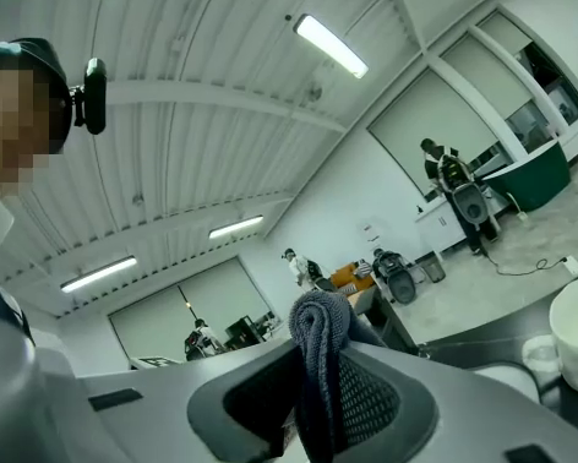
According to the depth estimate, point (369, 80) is 238 cm from the camera.
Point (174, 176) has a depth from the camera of 220 cm.
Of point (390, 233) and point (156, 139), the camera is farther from point (390, 233).
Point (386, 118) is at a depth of 281 cm.
